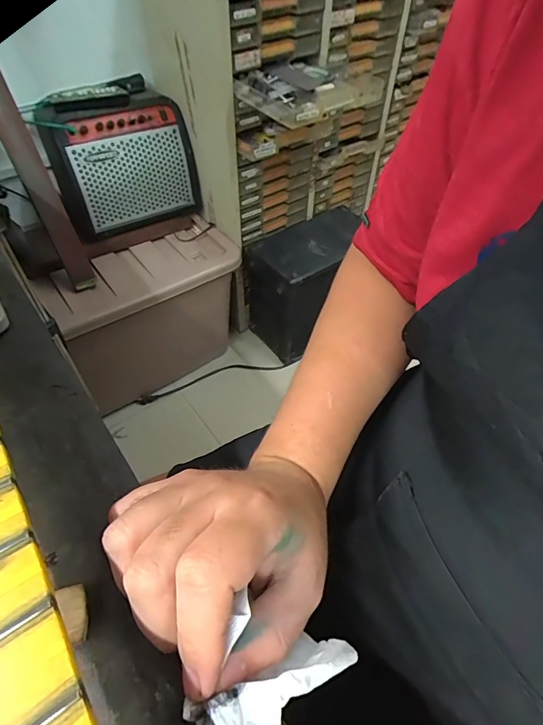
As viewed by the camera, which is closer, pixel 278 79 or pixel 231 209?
pixel 278 79

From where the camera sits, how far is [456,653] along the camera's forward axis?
0.273 m

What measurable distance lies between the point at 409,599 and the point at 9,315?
376 mm

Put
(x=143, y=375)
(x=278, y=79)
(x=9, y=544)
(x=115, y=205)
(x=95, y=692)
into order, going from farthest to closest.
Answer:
(x=143, y=375), (x=115, y=205), (x=278, y=79), (x=95, y=692), (x=9, y=544)

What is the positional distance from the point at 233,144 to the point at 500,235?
0.817 m

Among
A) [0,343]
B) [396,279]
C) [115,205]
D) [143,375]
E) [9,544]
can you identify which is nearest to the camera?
[9,544]

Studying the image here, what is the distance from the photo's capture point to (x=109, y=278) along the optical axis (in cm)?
102.6

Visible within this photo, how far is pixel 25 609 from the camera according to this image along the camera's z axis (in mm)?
141

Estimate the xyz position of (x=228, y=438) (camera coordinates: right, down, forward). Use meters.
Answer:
(-0.125, 0.219, 1.170)

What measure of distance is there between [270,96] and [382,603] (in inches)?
32.90

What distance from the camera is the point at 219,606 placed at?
0.519 ft

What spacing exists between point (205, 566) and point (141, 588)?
0.028 metres

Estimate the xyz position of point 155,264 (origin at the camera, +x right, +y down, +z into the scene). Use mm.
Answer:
(-304, -258, 1069)

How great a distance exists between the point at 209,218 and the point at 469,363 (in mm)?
1035

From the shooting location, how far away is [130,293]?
3.354 ft

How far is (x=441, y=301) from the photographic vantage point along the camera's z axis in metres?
0.216

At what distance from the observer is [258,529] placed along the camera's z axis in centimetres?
18.4

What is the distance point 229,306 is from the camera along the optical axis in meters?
1.183

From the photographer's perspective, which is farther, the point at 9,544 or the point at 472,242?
the point at 472,242

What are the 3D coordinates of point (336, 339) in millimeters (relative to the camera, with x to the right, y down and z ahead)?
(54, -19, 338)

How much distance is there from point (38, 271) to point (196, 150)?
0.482 metres

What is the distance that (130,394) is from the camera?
1131mm

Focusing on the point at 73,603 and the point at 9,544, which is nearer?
the point at 9,544
